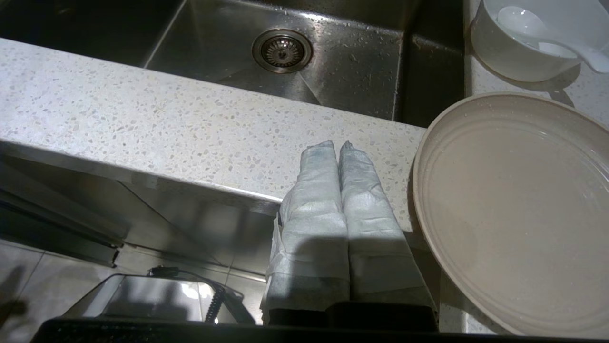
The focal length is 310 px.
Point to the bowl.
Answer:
[518,52]

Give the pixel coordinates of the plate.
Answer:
[514, 209]

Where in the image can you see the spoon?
(533, 29)

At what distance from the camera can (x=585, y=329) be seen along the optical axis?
20.3 centimetres
